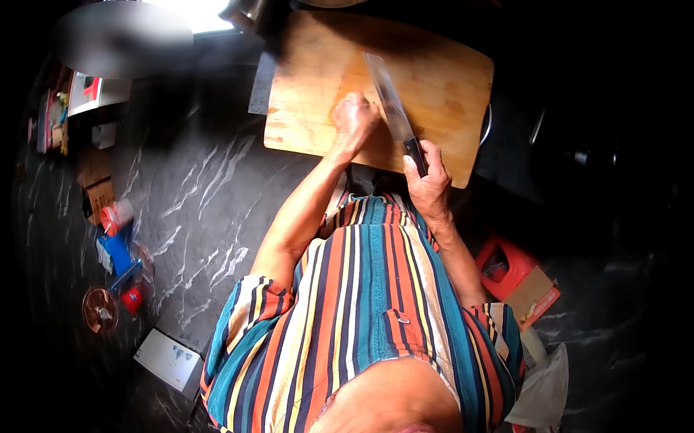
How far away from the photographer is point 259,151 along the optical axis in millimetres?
1192

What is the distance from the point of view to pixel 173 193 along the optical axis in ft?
4.535

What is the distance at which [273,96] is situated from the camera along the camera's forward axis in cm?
38.1

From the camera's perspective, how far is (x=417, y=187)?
323mm

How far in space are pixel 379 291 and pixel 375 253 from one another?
6.9 centimetres

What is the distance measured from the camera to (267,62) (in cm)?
36.5

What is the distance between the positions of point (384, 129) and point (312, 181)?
0.627 feet

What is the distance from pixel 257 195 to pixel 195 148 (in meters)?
0.588

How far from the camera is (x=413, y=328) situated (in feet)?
0.639

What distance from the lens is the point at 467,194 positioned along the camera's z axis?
1280 mm

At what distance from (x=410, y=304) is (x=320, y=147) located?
1.076ft

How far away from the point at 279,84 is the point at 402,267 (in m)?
0.400

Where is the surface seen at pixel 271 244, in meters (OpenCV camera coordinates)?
(-0.105, 0.039, 0.299)

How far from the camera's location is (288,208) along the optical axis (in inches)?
12.35

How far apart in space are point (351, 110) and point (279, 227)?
0.679 feet

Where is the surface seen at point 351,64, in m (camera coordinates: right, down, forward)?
(0.010, -0.289, 0.350)

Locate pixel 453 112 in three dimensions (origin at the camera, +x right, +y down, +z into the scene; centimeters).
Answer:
(21.5, -21.0, 37.2)

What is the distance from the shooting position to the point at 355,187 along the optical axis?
4.174 ft
